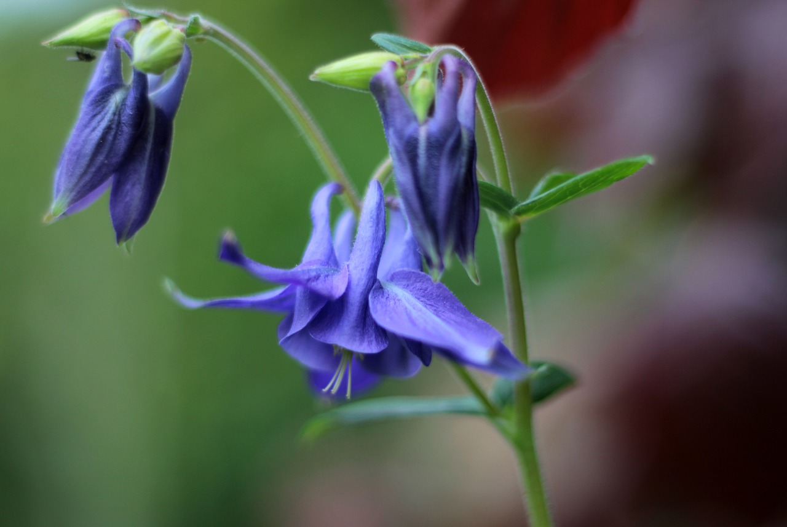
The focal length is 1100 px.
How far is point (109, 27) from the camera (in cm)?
17.4
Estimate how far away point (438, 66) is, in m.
0.160
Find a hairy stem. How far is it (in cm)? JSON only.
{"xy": [281, 99], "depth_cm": 19.2}
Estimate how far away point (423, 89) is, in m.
0.155
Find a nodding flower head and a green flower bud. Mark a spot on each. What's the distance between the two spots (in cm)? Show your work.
Nodding flower head: at (364, 304), depth ~ 16.5 cm
Green flower bud: at (358, 70), depth ~ 15.9 cm
Gap in the image plane ~ 3.4 cm
Depth gap = 16.5 - 15.9 = 0.6 cm
Distance = sqrt(gap in the image plane**2 + depth gap**2) = sqrt(3.4**2 + 0.6**2) = 3.5 cm
